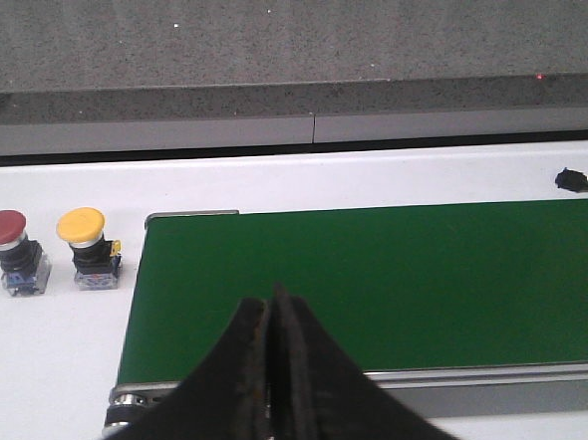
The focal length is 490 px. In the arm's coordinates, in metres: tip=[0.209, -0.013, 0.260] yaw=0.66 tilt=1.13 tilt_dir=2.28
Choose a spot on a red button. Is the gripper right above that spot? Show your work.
Red button: at (0, 228)
Going straight down, the gripper lands: below the picture
Offset right in the picture: about -0.227 m
Offset up in the picture: about 0.214 m
Picture right, in the arm's axes = (cos(yaw), sin(yaw)) = (cos(0.66), sin(0.66)) = (0.790, 0.613)
Picture up, in the arm's axes = (-sin(yaw), cos(yaw)) = (-0.613, 0.790)
Move = offset right * picture right + offset up * picture up = -0.227 * (0.790, 0.613) + 0.214 * (-0.613, 0.790) = (-0.311, 0.030) m
Target = tip + move = (0.209, -0.013) + (-0.311, 0.030) = (-0.102, 0.017) m
Distance to move = sqrt((-0.311)^2 + 0.030^2) = 0.312 m
Lined up (within 0.02 m)? 0.312 >= 0.02, so no
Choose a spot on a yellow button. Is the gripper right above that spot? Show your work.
Yellow button: at (82, 224)
Going straight down, the gripper lands: below the picture
Offset right in the picture: about -0.164 m
Offset up in the picture: about 0.220 m
Picture right, in the arm's axes = (cos(yaw), sin(yaw)) = (cos(0.66), sin(0.66)) = (0.790, 0.613)
Picture up, in the arm's axes = (-sin(yaw), cos(yaw)) = (-0.613, 0.790)
Move = offset right * picture right + offset up * picture up = -0.164 * (0.790, 0.613) + 0.220 * (-0.613, 0.790) = (-0.264, 0.073) m
Target = tip + move = (0.209, -0.013) + (-0.264, 0.073) = (-0.055, 0.060) m
Distance to move = sqrt((-0.264)^2 + 0.073^2) = 0.274 m
Lined up (within 0.02 m)? 0.274 >= 0.02, so no
